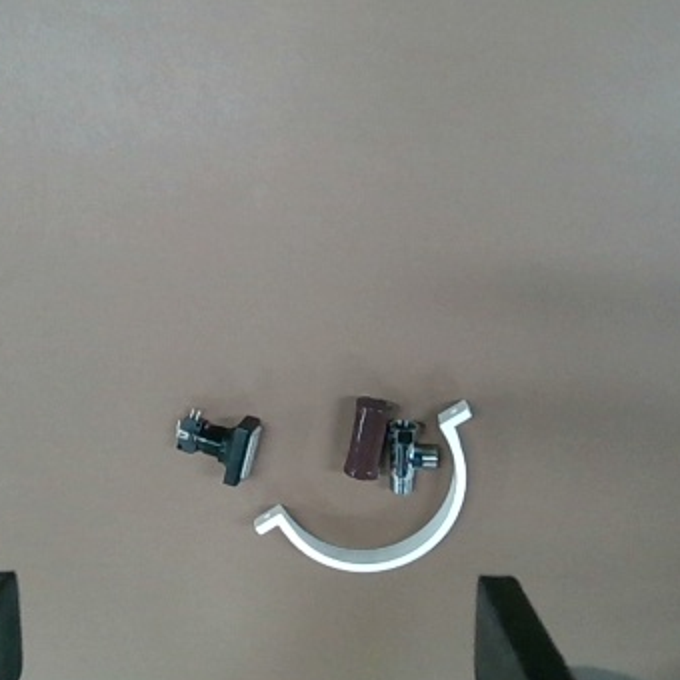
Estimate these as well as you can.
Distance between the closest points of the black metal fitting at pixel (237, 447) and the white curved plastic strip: 0.035 metres
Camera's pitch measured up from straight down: 13°
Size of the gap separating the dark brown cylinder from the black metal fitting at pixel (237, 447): 0.070 metres
